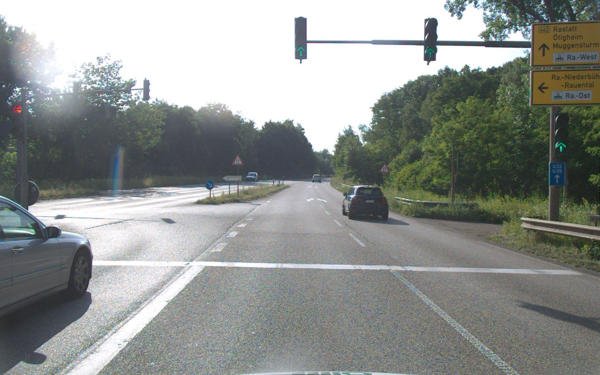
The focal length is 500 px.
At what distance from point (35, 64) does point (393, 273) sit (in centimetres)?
4383

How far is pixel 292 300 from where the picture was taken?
662cm

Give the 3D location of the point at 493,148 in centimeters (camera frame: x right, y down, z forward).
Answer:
(1485, -271, 3978)

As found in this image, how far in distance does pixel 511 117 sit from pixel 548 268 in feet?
112

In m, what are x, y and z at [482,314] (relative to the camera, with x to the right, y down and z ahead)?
(2.14, 1.49, 6.07)

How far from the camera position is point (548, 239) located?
1350 cm

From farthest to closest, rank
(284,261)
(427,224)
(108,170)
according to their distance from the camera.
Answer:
(108,170) → (427,224) → (284,261)

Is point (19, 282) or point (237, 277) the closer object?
point (19, 282)

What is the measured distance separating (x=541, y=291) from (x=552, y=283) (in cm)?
80

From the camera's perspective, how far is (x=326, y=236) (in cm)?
1472

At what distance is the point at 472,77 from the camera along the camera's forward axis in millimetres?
72831

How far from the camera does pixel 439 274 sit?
876 cm

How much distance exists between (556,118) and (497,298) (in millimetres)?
31647

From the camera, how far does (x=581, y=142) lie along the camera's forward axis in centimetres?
3320

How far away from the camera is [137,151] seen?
196ft

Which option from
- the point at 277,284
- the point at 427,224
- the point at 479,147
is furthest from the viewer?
the point at 479,147

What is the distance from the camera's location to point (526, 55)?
1450 cm

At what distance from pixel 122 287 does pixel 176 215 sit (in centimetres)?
1429

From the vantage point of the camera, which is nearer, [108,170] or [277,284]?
[277,284]

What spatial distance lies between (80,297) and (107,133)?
50.5 metres

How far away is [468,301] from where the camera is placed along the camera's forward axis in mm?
6777

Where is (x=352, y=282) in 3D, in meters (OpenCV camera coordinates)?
(0.75, 1.46, 7.94)

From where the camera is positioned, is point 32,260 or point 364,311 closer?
point 32,260
